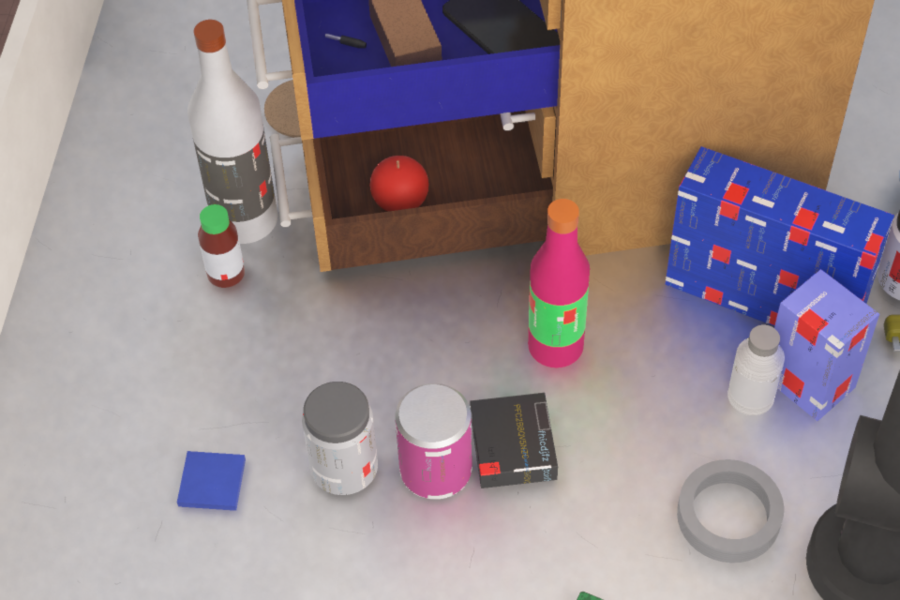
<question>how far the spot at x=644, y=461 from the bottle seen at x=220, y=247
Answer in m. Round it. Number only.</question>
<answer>0.5</answer>
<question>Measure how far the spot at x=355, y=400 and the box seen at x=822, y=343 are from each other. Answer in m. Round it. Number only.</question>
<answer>0.5</answer>
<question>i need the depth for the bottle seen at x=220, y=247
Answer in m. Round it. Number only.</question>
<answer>1.8</answer>
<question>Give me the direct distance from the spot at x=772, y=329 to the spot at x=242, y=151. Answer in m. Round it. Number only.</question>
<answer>0.6</answer>
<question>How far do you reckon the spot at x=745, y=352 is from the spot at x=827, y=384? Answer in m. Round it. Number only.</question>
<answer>0.1</answer>
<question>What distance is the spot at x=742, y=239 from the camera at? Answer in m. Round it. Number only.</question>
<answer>1.7</answer>
